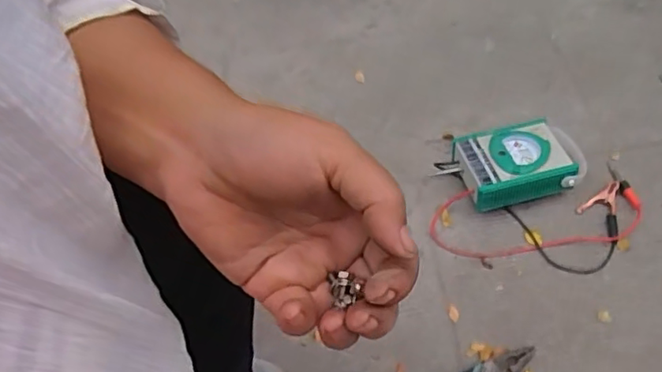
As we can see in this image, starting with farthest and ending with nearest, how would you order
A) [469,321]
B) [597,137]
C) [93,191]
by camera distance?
1. [597,137]
2. [469,321]
3. [93,191]

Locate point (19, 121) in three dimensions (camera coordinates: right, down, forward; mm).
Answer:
(-113, -23, 246)

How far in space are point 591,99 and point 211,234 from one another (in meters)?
0.815

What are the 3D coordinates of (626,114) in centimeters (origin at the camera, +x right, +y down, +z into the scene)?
(46.5, -11.6, 87.6)

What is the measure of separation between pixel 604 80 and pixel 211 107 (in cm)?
84.2

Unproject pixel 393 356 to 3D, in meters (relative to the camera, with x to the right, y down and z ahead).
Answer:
(0.074, 0.201, 0.682)

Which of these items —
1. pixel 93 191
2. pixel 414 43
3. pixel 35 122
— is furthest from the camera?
pixel 414 43

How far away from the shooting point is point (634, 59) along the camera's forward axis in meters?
0.967

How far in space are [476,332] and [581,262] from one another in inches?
6.97

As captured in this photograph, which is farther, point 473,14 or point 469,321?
point 473,14

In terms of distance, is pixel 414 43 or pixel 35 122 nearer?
pixel 35 122

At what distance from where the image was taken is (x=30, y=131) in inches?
9.83

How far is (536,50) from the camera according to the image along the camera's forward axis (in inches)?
40.38

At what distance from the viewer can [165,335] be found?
0.327 m

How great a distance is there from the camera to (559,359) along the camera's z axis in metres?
0.627

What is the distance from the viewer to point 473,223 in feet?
2.637

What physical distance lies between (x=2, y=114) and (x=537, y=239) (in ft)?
2.151

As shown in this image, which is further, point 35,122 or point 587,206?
point 587,206

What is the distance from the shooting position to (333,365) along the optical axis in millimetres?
690

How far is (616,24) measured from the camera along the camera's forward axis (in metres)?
1.067

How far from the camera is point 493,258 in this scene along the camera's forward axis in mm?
749

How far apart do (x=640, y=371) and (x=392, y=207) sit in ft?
1.677

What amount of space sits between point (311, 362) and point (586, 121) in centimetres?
56.5
